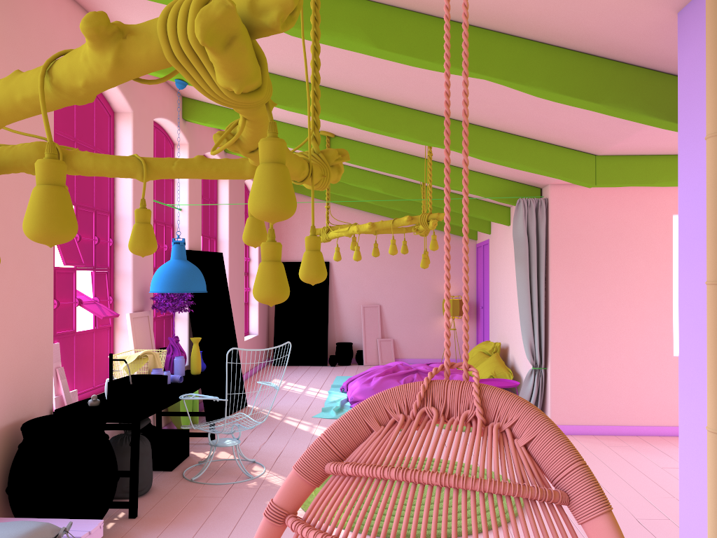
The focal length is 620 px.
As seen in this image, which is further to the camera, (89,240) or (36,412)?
(89,240)

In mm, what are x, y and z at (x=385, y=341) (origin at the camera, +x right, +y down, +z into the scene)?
(576, 1394, 13258)

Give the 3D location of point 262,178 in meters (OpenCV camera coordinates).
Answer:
(-0.19, -0.20, 1.26)

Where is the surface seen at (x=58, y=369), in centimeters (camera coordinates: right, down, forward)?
(-251, 78, 519)

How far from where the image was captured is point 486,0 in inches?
130

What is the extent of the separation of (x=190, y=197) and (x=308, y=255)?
6357mm

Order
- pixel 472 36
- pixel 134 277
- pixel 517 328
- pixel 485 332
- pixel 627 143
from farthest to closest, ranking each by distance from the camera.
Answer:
pixel 485 332
pixel 517 328
pixel 134 277
pixel 627 143
pixel 472 36

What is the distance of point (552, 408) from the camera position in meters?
7.27

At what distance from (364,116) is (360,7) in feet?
6.66

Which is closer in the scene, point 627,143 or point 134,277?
point 627,143

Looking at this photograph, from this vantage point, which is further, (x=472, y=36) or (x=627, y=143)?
(x=627, y=143)

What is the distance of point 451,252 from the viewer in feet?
43.7

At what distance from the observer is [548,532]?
4463mm

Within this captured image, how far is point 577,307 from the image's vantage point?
7261mm

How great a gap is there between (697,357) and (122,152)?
18.2ft

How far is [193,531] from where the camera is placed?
14.7ft

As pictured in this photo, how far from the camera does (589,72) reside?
11.8 feet

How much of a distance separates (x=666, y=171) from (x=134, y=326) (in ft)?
17.3

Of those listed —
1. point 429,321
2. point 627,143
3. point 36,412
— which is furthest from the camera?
point 429,321

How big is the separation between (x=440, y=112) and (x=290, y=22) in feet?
15.4

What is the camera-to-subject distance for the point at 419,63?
146 inches

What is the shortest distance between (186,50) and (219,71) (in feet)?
0.31

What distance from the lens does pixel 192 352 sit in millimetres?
6515
